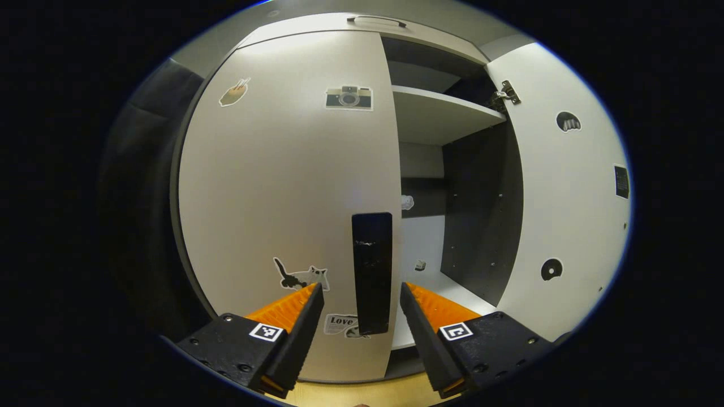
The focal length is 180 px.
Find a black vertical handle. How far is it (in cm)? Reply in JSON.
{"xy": [370, 224], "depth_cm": 12.4}
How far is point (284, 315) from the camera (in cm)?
8.3
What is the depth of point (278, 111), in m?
0.137
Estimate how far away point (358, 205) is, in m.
0.154
